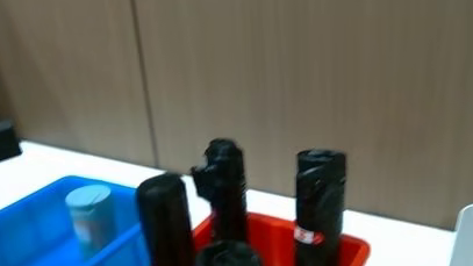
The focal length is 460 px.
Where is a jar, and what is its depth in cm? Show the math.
Position in the image: (91, 215)
Opposite edges: (73, 226), (114, 215)
Size in pixels = √((114 - 73)² + (226 - 215)²) = 42 px
True size ≈ 4.5 cm
Distance = focal length × true size / size in pixels = 460 × 4.5 / 42 = 49.3 cm
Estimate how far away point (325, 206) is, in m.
0.406
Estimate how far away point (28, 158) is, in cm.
81.6
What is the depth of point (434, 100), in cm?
53.4
